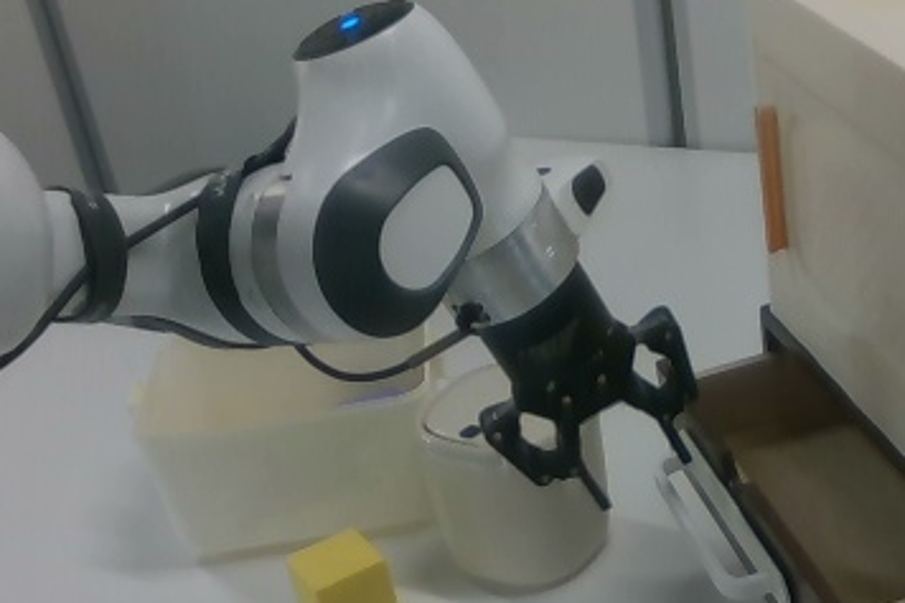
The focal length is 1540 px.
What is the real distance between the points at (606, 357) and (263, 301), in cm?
23.6
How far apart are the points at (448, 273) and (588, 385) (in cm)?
18.5
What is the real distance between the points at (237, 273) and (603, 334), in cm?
22.9
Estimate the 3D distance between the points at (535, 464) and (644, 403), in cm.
7.9
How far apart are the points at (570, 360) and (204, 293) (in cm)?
21.5
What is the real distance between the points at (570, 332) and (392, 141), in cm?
17.2
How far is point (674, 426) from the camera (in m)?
0.994
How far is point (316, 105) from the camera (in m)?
0.775
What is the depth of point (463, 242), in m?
0.794
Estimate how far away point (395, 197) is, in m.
0.758
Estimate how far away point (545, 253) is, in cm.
86.5
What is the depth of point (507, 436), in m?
0.957
